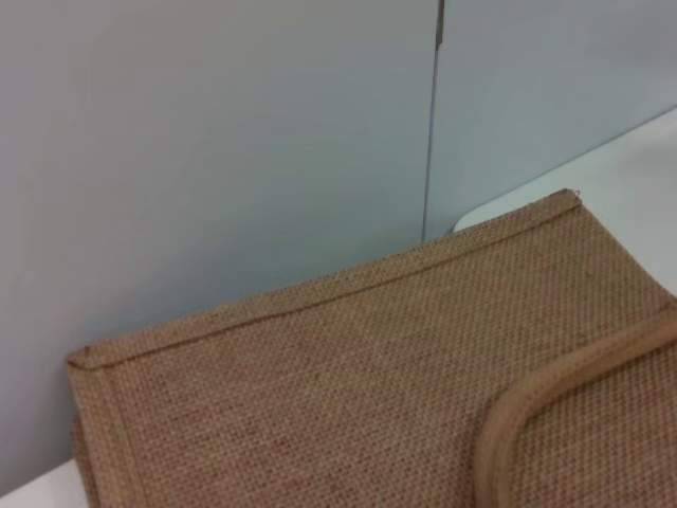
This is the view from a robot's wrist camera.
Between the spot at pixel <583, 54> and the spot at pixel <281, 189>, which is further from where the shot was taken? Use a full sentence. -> Comparing how far the spot at pixel <281, 189> and the spot at pixel <583, 54> are from the camera, the farther is the spot at pixel <583, 54>.
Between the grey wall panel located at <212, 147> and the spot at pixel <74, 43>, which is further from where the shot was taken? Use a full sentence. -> Comparing how far the spot at pixel <74, 43> and the grey wall panel located at <212, 147> are from the camera, the farther is the grey wall panel located at <212, 147>.
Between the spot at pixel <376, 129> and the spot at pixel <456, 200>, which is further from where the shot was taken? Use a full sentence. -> Comparing how far the spot at pixel <456, 200> and the spot at pixel <376, 129> are from the camera, the farther is the spot at pixel <456, 200>.
